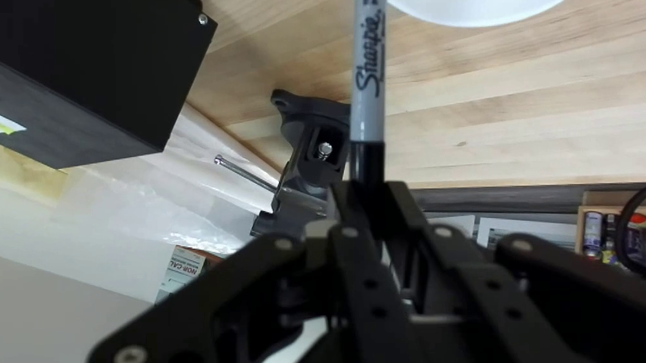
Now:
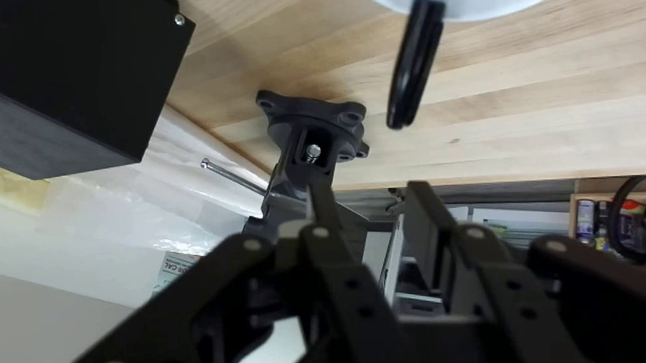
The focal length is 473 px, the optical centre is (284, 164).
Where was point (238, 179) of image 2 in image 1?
[249, 176]
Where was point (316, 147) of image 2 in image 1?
[328, 145]
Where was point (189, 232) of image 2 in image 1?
[199, 227]
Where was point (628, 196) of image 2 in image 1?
[637, 210]
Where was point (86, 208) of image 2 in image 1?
[101, 200]
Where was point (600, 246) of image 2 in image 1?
[607, 259]
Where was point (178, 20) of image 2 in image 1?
[201, 20]
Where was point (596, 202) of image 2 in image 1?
[604, 215]
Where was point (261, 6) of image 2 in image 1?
[281, 8]
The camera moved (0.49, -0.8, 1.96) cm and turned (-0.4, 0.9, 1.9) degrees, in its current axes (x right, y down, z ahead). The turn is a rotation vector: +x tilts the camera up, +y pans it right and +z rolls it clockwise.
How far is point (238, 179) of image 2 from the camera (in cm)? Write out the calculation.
Same point in image 1: (249, 176)
Lens distortion: small
With the camera's turn undone = (249, 176) rotated by (0.4, -0.9, -1.9) degrees = (242, 174)
Shift in y = 174 - 179 = -5 px, too small to triangulate
Estimated depth: about 71.5 cm
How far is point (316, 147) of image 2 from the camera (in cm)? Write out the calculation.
Same point in image 1: (328, 145)
Lens distortion: small
With the camera's turn undone = (328, 145) rotated by (0.4, -0.9, -1.9) degrees = (320, 140)
Shift in y = 140 - 147 = -7 px, too small to triangulate
Estimated depth: about 47.7 cm
